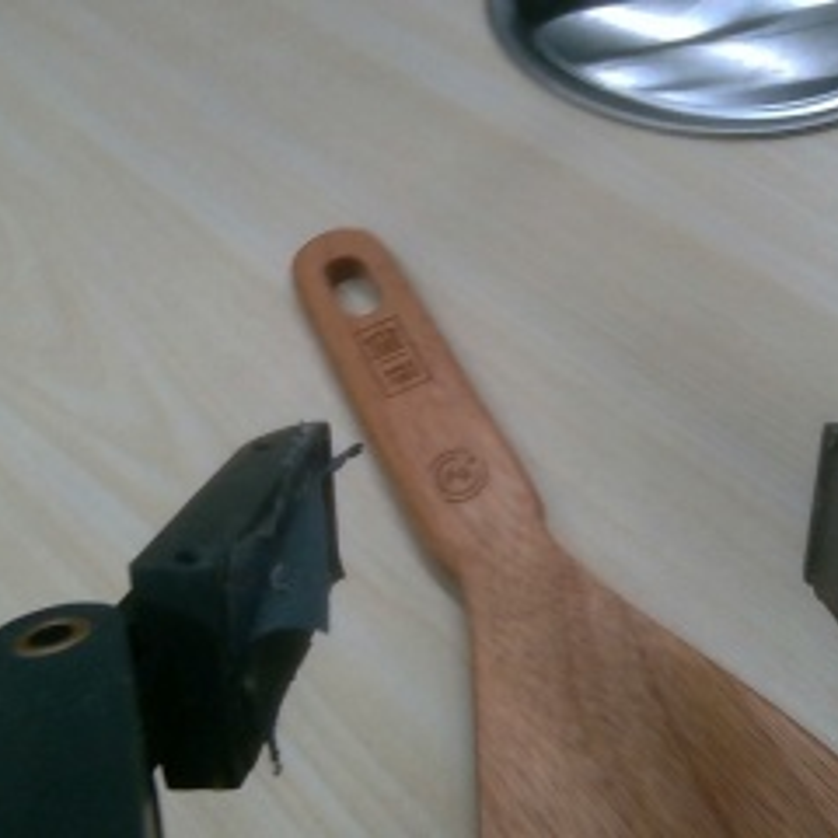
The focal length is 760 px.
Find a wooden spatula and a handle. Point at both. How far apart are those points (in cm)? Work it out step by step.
Wooden spatula: at (633, 745), depth ≈ 12.4 cm
Handle: at (462, 483), depth ≈ 14.8 cm
Difference across the image ≈ 5.0 cm
Depth difference = 14.8 - 12.4 = 2.4 cm
Total distance = √(difference across the image² + depth difference²) = √(5.0² + 2.4²) = 5.5 cm
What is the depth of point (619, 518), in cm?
15.5
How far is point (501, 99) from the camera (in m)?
0.226
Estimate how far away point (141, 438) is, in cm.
16.9
